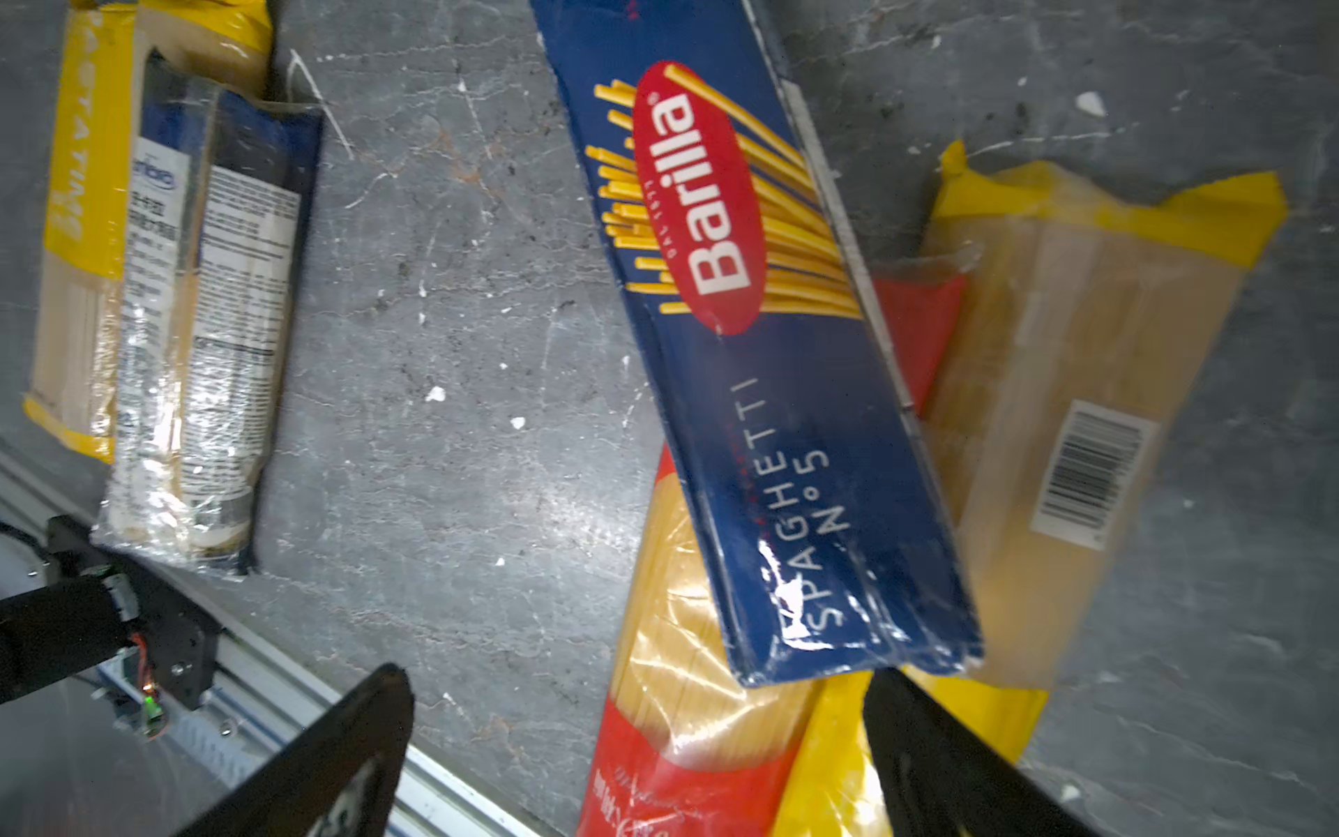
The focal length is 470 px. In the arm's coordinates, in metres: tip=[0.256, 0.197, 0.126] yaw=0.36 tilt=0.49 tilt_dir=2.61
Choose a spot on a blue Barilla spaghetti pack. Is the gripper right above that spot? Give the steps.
Blue Barilla spaghetti pack: at (820, 521)
Spot straight below the gripper: (698, 590)
Error right in the picture ~ 0.033 m
Error up in the picture ~ 0.023 m
Picture right, in the arm's axes = (cos(yaw), sin(yaw)) = (cos(0.36), sin(0.36)) = (0.936, 0.352)
Picture up, in the arm's axes = (-sin(yaw), cos(yaw)) = (-0.352, 0.936)
Move = error right * picture right + error up * picture up = 0.033 * (0.936, 0.352) + 0.023 * (-0.352, 0.936) = (0.023, 0.033) m
Goal = tip + move = (0.256, 0.197) + (0.023, 0.033) = (0.279, 0.230) m
Length of the move = sqrt(0.023**2 + 0.033**2) = 0.040 m
Lined up (within 0.02 m)? 0.040 >= 0.02, so no
